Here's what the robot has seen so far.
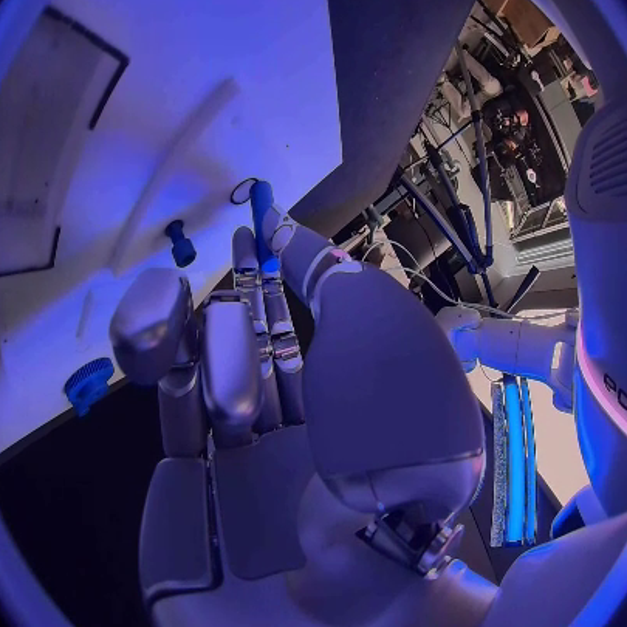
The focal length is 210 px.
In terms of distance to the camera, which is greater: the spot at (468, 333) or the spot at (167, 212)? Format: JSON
{"result": "spot at (468, 333)"}

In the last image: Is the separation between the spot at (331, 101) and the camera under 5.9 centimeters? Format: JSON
{"result": false}

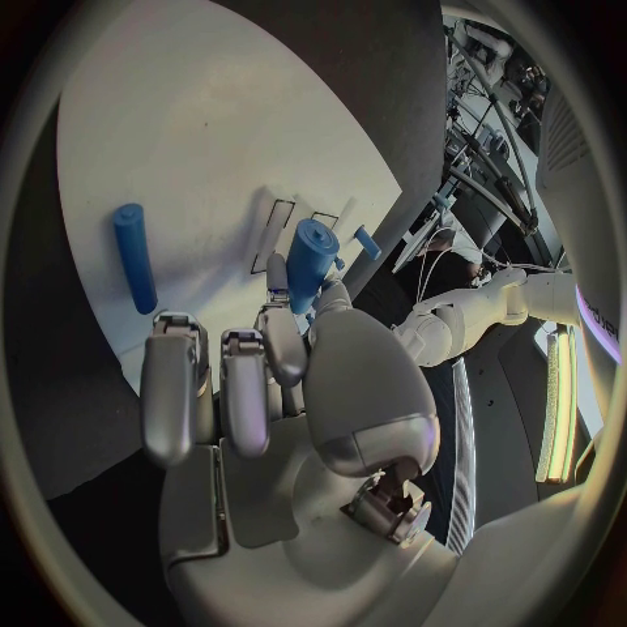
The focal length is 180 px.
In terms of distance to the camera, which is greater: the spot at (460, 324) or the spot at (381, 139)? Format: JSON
{"result": "spot at (460, 324)"}

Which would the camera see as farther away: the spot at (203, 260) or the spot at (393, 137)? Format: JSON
{"result": "spot at (393, 137)"}

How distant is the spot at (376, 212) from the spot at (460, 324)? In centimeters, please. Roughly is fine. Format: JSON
{"result_cm": 25}

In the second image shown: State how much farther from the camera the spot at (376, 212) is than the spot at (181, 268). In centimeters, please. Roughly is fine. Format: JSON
{"result_cm": 16}

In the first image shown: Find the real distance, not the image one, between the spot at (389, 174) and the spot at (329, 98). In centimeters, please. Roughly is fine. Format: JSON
{"result_cm": 37}

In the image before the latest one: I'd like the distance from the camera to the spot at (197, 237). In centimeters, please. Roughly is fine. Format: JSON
{"result_cm": 13}

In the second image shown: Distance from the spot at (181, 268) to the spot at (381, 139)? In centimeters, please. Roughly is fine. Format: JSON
{"result_cm": 20}

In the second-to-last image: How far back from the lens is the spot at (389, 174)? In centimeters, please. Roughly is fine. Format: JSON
{"result_cm": 41}

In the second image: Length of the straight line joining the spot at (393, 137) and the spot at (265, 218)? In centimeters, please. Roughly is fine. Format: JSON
{"result_cm": 16}

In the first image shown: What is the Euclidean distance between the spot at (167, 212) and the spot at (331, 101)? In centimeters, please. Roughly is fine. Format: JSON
{"result_cm": 12}

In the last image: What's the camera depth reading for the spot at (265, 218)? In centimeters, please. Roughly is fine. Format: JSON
{"result_cm": 12}

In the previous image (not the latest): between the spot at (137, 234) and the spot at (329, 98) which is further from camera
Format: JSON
{"result": "spot at (329, 98)"}

